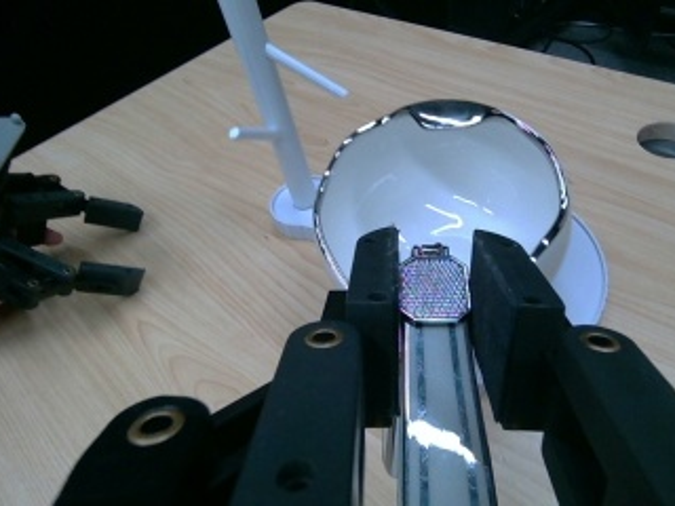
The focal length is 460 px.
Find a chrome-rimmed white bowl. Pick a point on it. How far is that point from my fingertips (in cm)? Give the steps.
Where the fingertips would meet: pixel (434, 279), depth ≈ 11.2 cm
Chrome-rimmed white bowl: pixel (446, 171), depth ≈ 28.8 cm
Ahead = object depth - fingertip depth = 28.8 - 11.2 = 17.6 cm
Right of the fingertips ≈ 2.1 cm
Down from the fingertips ≈ -5.7 cm
Total distance = √(ahead² + right² + down²) = √(17.6² + 2.1² + (-5.7)²) = 18.6 cm
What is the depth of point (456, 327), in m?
0.096
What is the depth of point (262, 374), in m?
0.285
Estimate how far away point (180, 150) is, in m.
0.457
